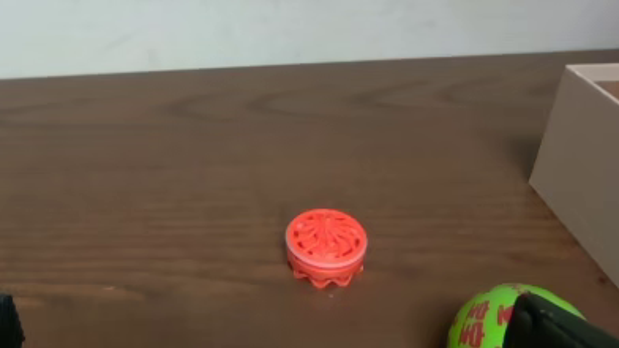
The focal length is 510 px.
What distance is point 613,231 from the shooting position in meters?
0.345

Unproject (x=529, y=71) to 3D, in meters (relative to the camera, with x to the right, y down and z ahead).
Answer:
(0.256, -0.120, 0.623)

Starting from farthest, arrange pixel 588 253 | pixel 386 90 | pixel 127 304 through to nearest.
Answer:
pixel 386 90
pixel 588 253
pixel 127 304

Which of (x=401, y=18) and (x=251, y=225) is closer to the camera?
(x=251, y=225)

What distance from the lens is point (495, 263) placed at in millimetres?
360

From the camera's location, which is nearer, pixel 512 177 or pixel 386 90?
pixel 512 177

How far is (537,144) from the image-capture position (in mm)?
487

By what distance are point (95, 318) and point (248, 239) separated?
0.373 feet

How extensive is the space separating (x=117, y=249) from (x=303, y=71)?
1.095 ft

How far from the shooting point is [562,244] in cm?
37.8

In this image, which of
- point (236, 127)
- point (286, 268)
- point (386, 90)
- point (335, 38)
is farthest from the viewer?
point (335, 38)

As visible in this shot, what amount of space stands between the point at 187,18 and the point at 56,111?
0.584ft

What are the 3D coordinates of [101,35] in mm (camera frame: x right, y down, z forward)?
(-239, -159, 559)

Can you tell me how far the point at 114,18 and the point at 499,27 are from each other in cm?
45.9

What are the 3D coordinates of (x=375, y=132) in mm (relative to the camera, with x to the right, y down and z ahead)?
(61, -40, 496)

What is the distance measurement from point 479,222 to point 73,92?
434 millimetres

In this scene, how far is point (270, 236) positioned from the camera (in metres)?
0.370

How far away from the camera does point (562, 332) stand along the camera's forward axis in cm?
8.4

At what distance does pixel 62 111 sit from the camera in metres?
0.507

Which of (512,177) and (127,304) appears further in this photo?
(512,177)

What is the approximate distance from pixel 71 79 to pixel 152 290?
35.3 cm

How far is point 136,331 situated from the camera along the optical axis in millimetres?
297

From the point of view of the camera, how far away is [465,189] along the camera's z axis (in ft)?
1.403
